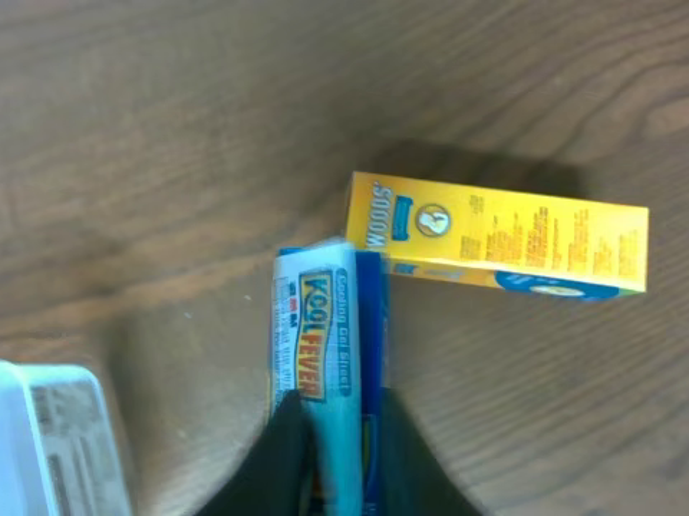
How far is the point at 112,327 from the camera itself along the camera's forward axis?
28.1 centimetres

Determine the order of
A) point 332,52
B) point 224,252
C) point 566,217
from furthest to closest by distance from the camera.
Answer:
1. point 332,52
2. point 224,252
3. point 566,217

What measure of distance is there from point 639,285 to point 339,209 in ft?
0.53

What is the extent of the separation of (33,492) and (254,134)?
0.22 meters

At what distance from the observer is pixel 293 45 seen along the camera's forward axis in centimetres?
31.1

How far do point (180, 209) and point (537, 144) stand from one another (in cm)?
22.7

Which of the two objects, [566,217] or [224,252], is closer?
[566,217]

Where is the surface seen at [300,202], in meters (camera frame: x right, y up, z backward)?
(-0.027, 0.034, -0.289)

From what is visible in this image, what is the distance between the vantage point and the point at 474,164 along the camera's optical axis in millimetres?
288

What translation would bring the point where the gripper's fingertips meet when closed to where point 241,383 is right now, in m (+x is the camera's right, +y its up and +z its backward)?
(-0.059, -0.039, -0.175)

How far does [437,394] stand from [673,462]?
0.13 m

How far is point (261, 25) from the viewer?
315 mm

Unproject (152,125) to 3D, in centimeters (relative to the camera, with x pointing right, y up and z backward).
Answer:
(-12.7, 8.8, -30.5)

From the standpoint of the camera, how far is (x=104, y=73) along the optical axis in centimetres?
31.4

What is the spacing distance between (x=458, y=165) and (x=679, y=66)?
15.5 cm

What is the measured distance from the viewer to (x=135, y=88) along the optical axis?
1.021ft

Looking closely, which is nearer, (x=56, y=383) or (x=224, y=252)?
(x=56, y=383)

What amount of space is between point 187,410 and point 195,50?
0.23 metres

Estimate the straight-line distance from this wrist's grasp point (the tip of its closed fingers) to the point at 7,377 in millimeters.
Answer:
178

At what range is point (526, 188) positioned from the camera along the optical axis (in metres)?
0.28

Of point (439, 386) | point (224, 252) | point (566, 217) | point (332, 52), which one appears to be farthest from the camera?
point (332, 52)

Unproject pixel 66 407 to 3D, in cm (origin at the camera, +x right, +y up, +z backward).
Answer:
(-13.9, -7.5, -23.1)

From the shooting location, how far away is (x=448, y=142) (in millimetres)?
291

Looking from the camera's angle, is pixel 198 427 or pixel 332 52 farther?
pixel 332 52

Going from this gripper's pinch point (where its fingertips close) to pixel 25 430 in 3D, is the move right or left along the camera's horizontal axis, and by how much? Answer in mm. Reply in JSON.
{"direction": "left", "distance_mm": 134}

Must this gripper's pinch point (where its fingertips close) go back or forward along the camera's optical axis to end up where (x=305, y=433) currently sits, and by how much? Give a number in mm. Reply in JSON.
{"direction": "back", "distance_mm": 17}

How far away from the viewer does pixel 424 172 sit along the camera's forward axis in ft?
0.95
